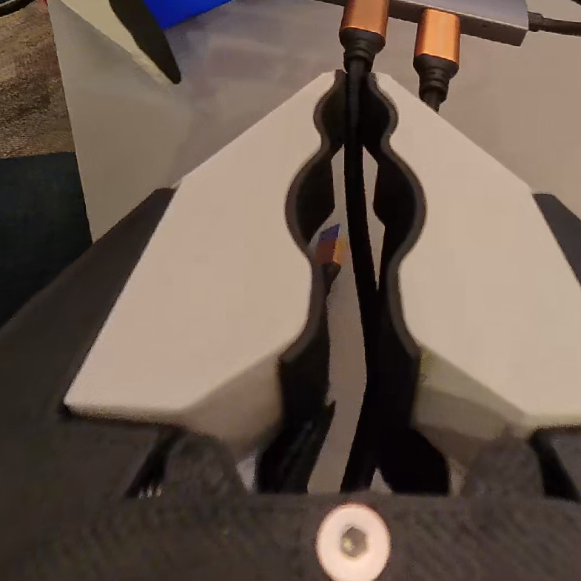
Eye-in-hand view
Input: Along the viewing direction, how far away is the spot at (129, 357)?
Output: about 7.5cm
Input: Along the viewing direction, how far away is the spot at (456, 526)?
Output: about 5.7cm
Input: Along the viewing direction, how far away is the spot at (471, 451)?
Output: about 7.5cm
